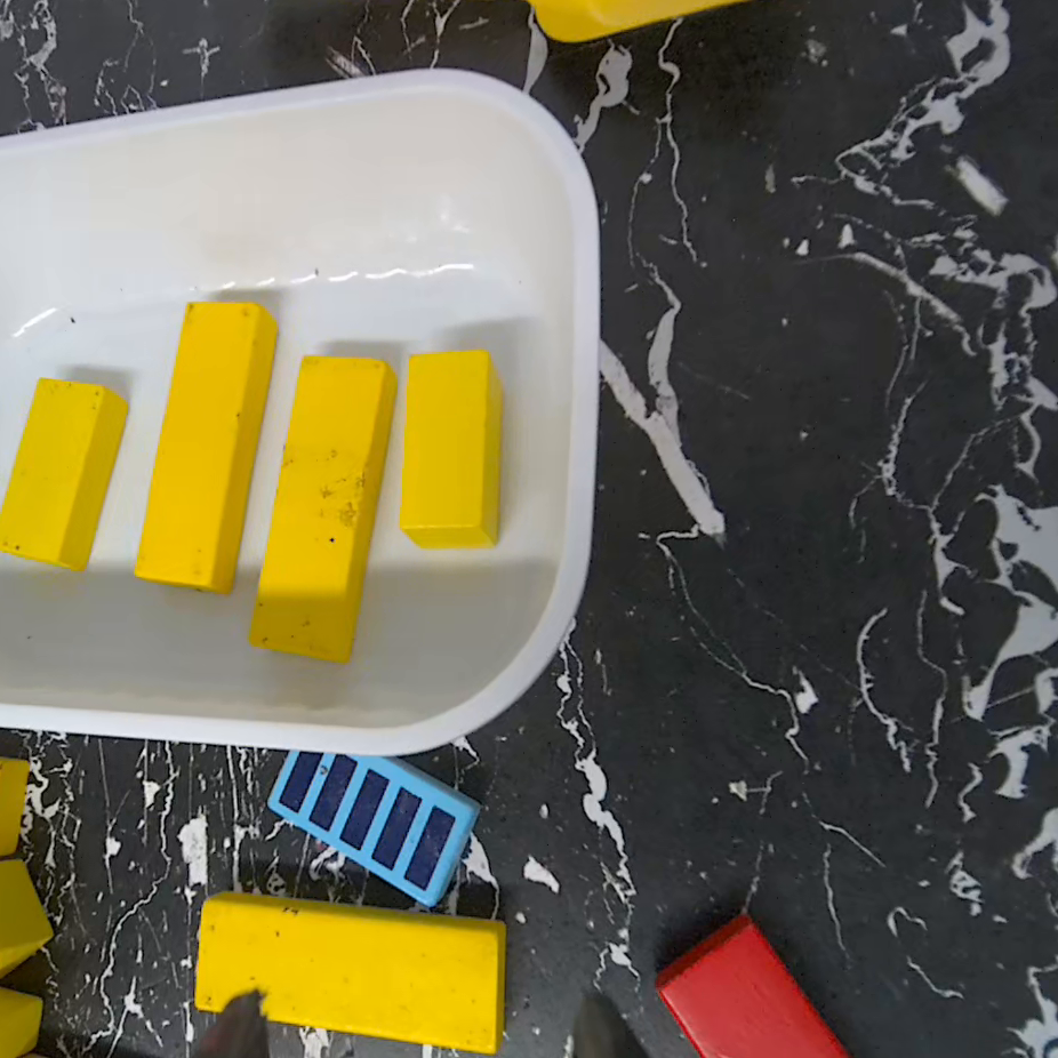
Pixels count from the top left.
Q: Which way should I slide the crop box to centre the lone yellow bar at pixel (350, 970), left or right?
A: left
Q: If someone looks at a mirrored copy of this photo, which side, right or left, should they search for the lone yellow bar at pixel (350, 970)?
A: right
